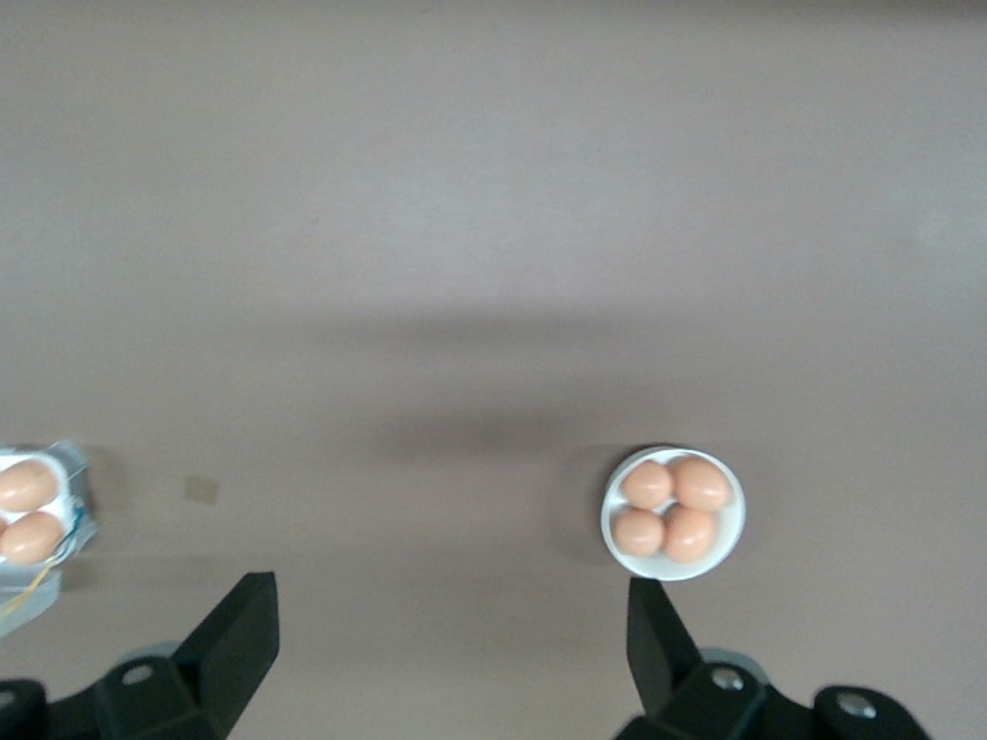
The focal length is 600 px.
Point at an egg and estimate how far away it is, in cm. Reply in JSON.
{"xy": [28, 484], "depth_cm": 46.8}
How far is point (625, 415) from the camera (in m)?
0.54
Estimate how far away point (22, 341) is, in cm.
50.8
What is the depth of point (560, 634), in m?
0.57
